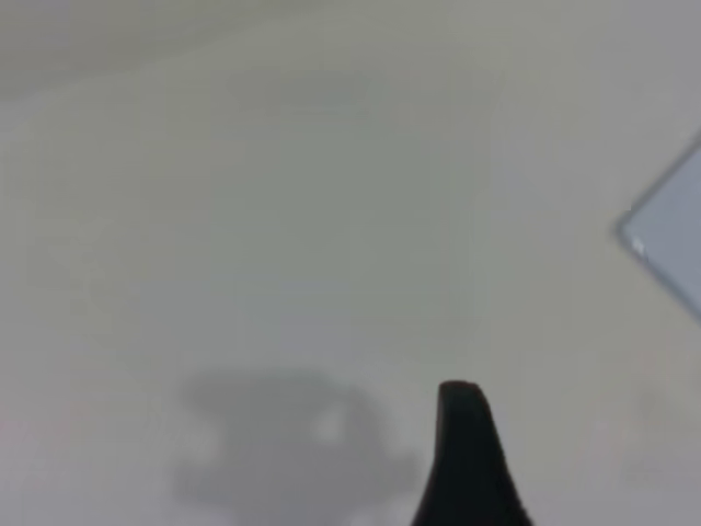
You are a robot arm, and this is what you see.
1. What's the range from the camera to the spot at (191, 264)? No need to be exact.
Measured from the camera, the spot at (191, 264) is 499 mm away.
2. camera to the spot at (73, 65) distance pls
No need to be exact.
The distance from the camera to the spot at (73, 65) comes out to 530 mm.
3. How far off is the spot at (470, 279) from whoever took this picture? No need to be exact.
The image puts the spot at (470, 279) at a depth of 507 mm.
4. distance camera the spot at (89, 118)
No need to be exact.
The image puts the spot at (89, 118) at a depth of 521 mm.
5. Work out how far the spot at (471, 116) is from the camera's viewpoint. No need to be exact.
The z-distance from the camera to the spot at (471, 116) is 538 mm.
6. camera to the spot at (472, 162) distance pls
No need to be exact.
The distance from the camera to the spot at (472, 162) comes out to 529 mm.
7. 720 mm: is the spot at (81, 53) farther than that from the camera?
no
